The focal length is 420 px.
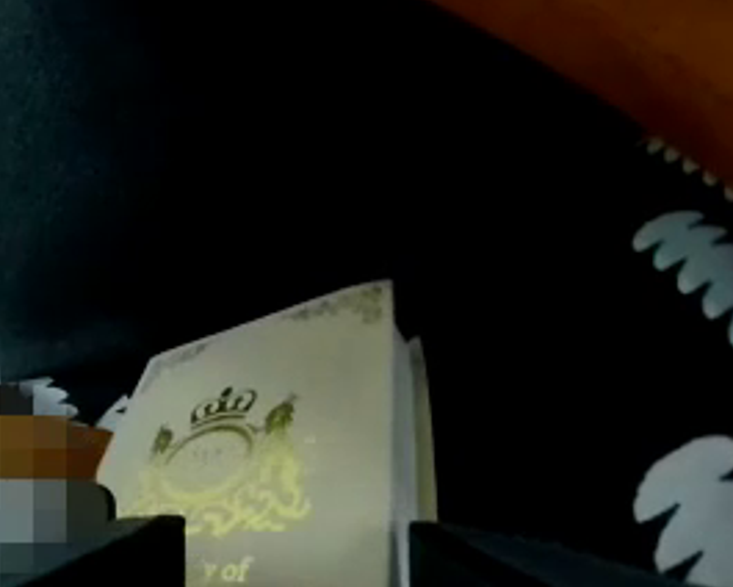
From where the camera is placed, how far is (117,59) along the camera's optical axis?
0.564 feet

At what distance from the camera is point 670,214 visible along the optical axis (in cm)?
19.0

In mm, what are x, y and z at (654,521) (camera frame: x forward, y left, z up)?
(108, -90, -67)

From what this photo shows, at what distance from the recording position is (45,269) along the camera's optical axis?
21.6cm

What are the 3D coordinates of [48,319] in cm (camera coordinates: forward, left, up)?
(23.3, 21.3, -1.6)

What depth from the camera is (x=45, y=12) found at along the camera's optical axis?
154 mm

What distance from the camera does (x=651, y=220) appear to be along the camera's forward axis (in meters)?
0.194

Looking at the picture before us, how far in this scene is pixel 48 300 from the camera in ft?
0.742

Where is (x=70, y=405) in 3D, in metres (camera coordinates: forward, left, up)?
(0.277, 0.235, -0.090)

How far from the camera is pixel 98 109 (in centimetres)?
18.2

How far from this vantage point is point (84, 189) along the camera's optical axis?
199mm

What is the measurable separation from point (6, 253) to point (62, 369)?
0.315ft

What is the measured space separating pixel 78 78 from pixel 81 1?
4.0 cm

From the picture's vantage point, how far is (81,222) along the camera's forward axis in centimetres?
20.8
